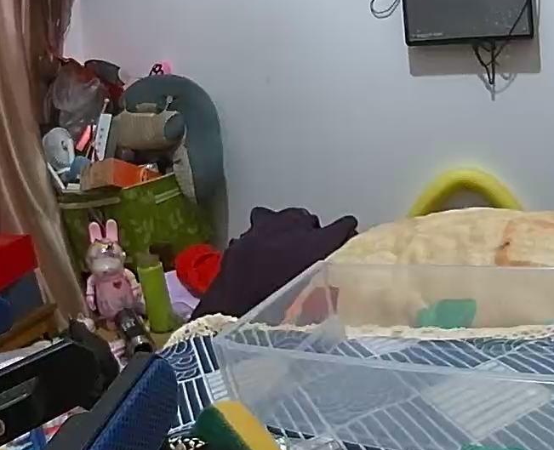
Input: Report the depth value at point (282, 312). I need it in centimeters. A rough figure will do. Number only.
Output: 43
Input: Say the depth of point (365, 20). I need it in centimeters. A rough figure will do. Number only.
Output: 161
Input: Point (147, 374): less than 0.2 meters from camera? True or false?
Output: True.
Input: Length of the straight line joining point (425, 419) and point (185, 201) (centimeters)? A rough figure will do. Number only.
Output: 167
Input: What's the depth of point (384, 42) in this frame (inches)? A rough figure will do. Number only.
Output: 63
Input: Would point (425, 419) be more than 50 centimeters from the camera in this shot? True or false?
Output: False.
